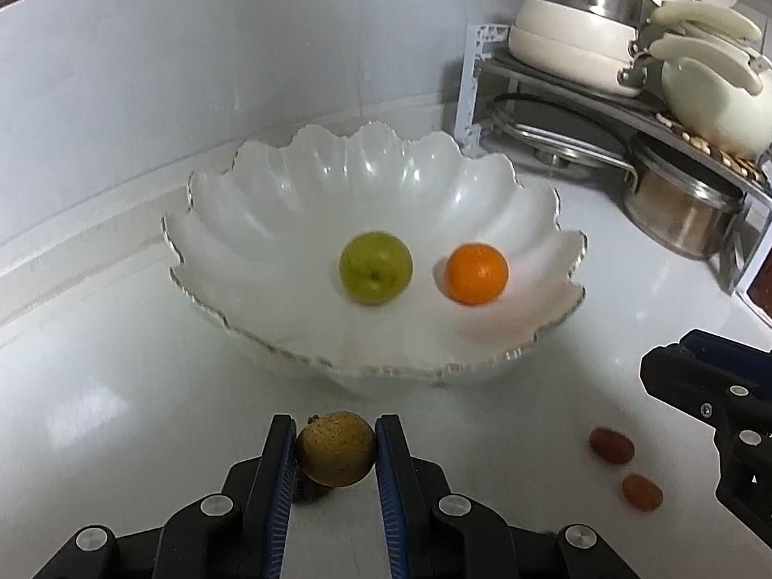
If the image were spun half a turn in its own plane, would the orange seen at (475, 273) lie to the right or left of the small brown-yellow fruit seen at (336, 449)?
left
If this scene were split into depth-ordered layers for compositing, would the layer for the green fruit seen at (376, 269) sit below the layer for the small brown-yellow fruit seen at (336, 449)?
yes
Sliding a ruler held flat across the picture from its bottom edge upward, which of the green fruit seen at (376, 269) or the small brown-yellow fruit seen at (336, 449) does the ruler reach first?
the small brown-yellow fruit
